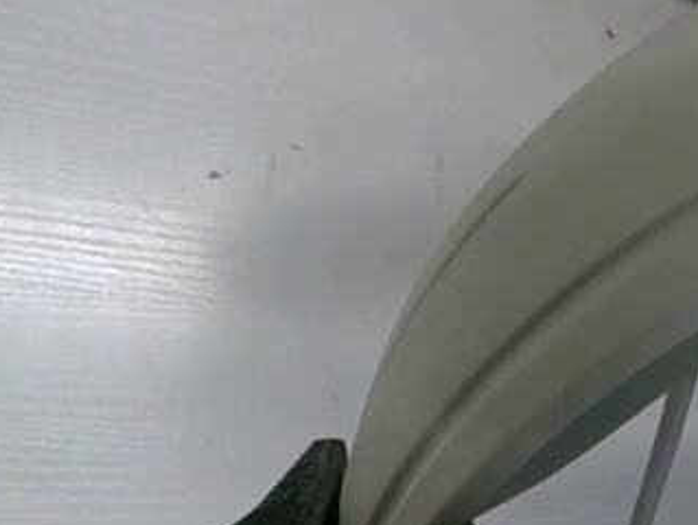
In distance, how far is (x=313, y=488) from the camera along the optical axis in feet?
0.389

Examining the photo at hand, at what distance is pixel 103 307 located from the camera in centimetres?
32.1

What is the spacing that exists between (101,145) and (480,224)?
247 mm

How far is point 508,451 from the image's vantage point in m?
0.081

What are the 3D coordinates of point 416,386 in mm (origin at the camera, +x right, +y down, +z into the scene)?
(8, 14, 94)

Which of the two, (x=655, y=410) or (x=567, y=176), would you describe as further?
(x=655, y=410)

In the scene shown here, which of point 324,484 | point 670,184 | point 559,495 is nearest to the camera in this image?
point 670,184

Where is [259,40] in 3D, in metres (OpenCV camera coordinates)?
(-0.032, -0.080, 0.328)

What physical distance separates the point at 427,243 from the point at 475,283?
0.795ft

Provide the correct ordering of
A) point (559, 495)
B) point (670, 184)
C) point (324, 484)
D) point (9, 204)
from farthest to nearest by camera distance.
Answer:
point (559, 495)
point (9, 204)
point (324, 484)
point (670, 184)

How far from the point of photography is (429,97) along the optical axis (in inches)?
13.20

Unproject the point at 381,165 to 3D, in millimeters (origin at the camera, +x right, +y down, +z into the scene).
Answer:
(13, -36, 333)

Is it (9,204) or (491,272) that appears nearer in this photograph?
(491,272)

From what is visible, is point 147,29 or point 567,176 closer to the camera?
point 567,176

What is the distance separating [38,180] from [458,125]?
0.509 feet

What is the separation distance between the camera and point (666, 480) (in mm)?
343

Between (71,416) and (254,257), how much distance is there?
0.090 metres

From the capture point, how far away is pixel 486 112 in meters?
0.338

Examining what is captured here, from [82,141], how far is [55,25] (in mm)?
40

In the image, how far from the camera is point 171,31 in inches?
12.79

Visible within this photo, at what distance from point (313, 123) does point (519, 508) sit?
17.2 cm

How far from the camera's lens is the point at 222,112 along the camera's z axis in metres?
0.327

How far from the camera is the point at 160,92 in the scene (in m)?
0.324
